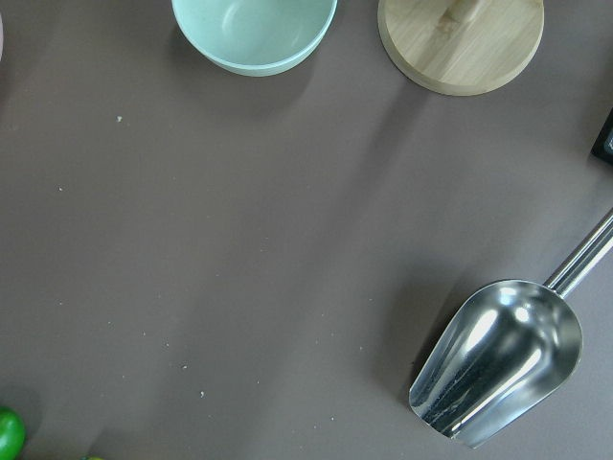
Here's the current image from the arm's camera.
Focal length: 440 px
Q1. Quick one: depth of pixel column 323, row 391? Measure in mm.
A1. About 381 mm

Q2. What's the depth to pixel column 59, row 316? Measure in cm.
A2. About 38.8 cm

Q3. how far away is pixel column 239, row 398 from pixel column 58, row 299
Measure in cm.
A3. About 18.2 cm

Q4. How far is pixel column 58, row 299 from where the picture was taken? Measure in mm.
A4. About 390 mm

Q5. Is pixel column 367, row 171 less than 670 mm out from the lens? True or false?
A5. True

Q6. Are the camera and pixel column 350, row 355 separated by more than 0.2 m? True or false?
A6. True

